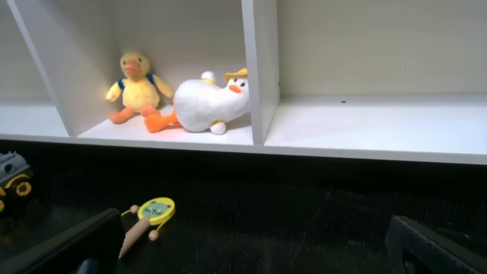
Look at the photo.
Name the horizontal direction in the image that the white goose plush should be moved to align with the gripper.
Right.
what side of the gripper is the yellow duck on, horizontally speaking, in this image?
Left.
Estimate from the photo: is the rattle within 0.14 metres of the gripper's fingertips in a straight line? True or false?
False.
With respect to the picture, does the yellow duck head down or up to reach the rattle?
Down.
